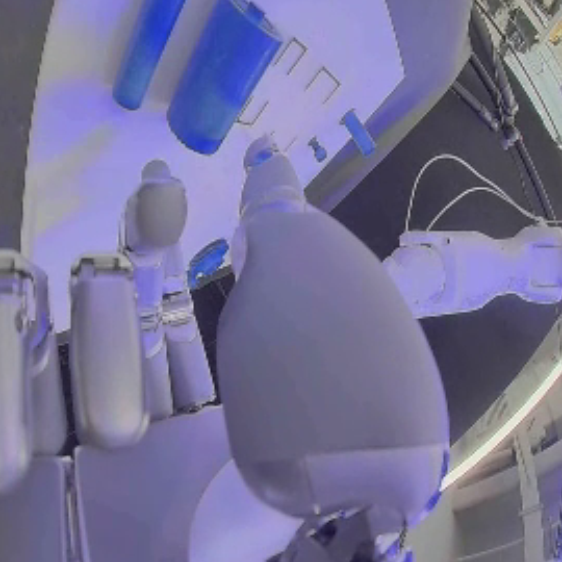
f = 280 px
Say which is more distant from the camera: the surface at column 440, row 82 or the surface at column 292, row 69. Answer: the surface at column 440, row 82
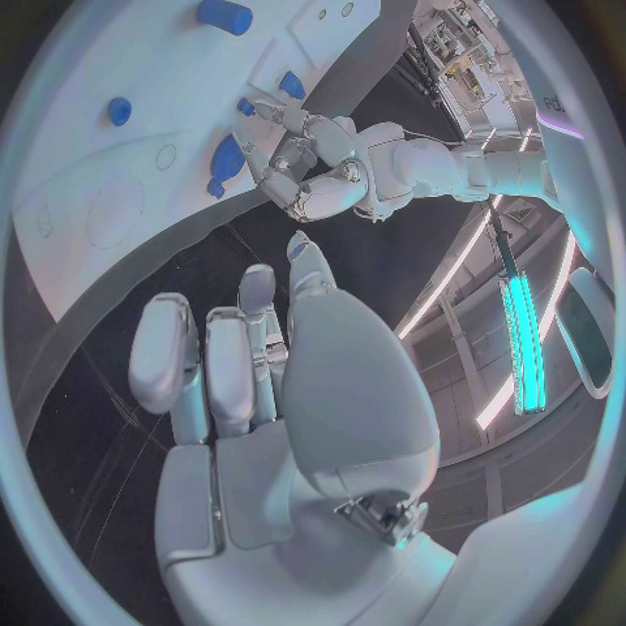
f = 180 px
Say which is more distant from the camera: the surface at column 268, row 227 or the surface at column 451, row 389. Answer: the surface at column 451, row 389
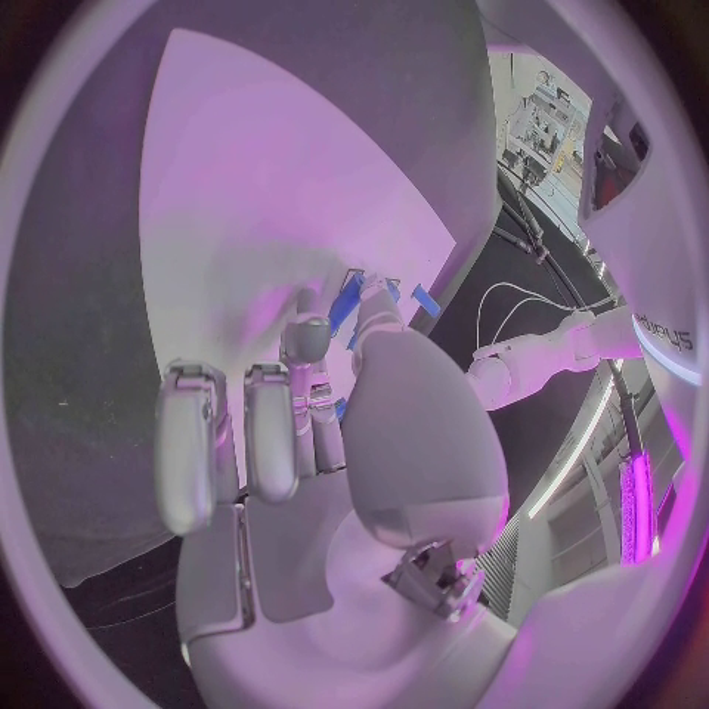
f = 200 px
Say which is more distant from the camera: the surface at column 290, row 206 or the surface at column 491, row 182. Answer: the surface at column 491, row 182
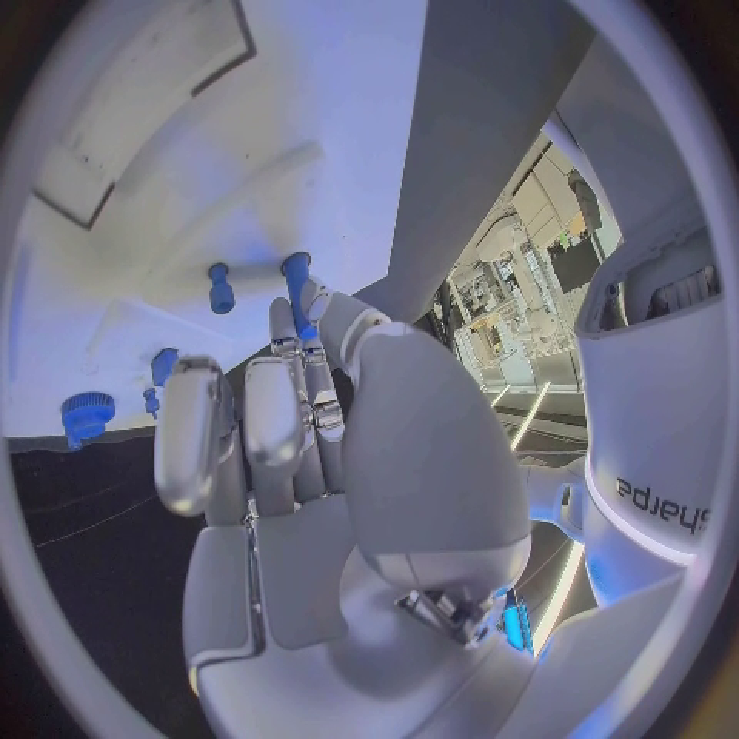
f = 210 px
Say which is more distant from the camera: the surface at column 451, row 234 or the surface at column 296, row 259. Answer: the surface at column 451, row 234
